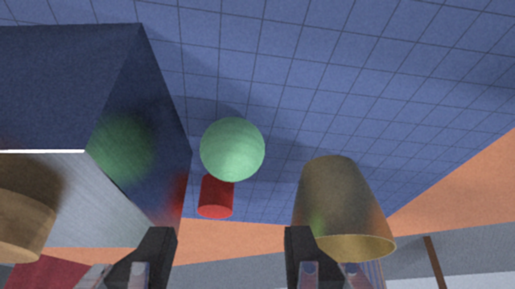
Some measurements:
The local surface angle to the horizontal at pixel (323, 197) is 78°.
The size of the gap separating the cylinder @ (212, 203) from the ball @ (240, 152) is 4.6 centimeters.
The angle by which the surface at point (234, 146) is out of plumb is 29°.
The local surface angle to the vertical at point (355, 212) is 9°.
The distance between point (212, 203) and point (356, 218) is 10.8 centimeters.
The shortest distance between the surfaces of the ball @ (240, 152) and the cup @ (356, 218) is 4.3 centimeters.
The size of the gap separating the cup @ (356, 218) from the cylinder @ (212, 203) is 5.0 centimeters.
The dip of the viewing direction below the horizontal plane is 36°.
